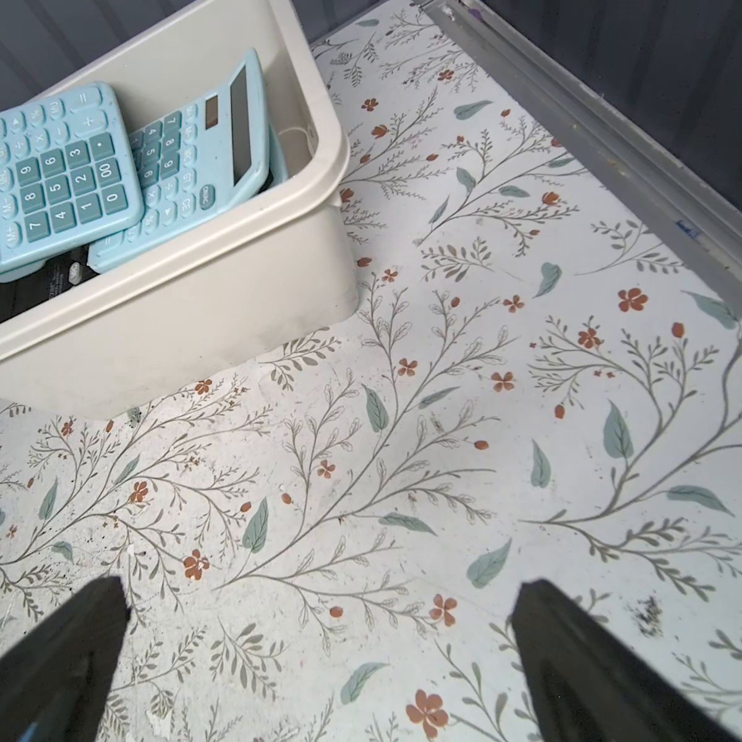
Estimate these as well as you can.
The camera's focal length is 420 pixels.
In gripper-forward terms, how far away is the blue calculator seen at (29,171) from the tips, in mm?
233 millimetres
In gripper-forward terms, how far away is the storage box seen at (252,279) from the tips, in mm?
172 millimetres
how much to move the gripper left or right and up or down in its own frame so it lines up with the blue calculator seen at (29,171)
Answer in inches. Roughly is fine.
left: 8 inches and up: 3 inches
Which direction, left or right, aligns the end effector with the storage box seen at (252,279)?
left
